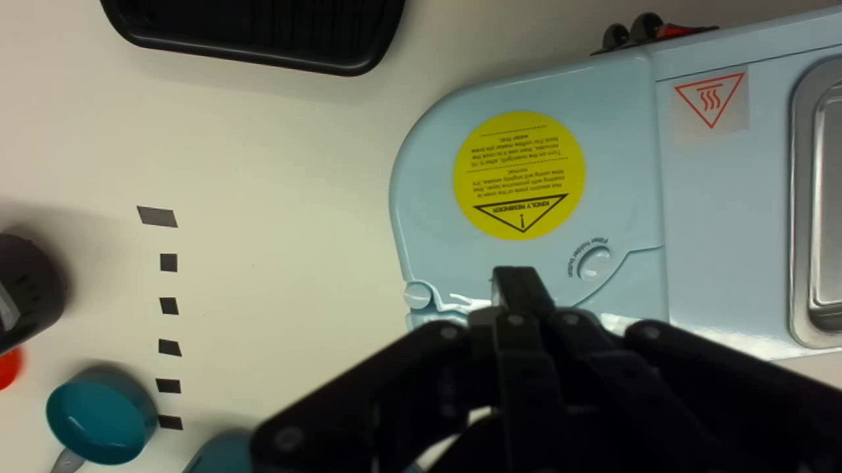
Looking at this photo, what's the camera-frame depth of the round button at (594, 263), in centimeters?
~25cm

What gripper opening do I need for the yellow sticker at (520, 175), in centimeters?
~6cm

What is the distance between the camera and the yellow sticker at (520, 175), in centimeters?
~24cm

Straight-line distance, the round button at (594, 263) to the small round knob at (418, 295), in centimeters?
~9cm

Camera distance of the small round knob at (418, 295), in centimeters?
~26cm

